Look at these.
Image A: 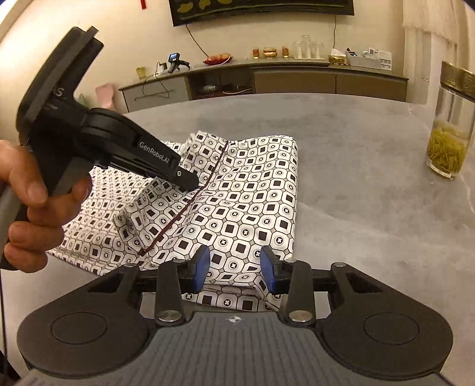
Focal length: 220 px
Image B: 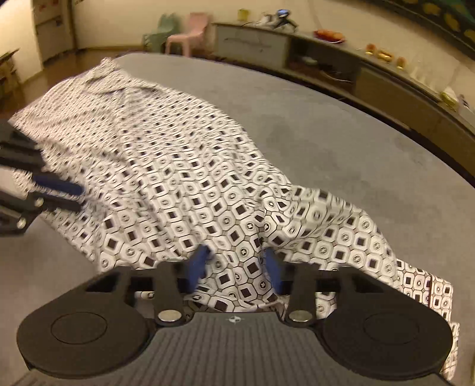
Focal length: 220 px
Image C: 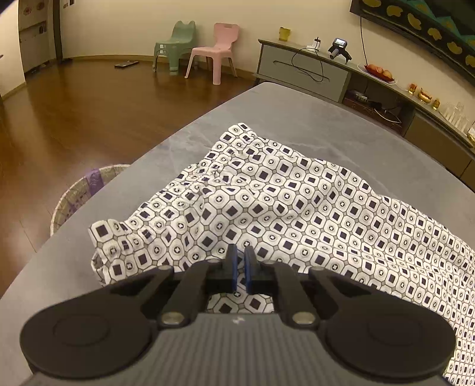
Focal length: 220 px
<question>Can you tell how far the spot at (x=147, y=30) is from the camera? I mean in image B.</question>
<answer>The depth is 215 centimeters.</answer>
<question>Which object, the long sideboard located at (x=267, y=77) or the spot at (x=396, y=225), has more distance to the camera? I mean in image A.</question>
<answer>The long sideboard located at (x=267, y=77) is deeper.</answer>
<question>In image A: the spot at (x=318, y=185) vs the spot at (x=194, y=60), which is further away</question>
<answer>The spot at (x=194, y=60) is further away.</answer>
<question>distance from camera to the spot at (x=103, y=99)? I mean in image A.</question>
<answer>211 centimeters from the camera.</answer>
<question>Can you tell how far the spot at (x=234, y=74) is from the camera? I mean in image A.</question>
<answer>Around 171 centimeters.</answer>
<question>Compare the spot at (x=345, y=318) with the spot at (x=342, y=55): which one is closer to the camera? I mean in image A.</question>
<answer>The spot at (x=345, y=318).</answer>
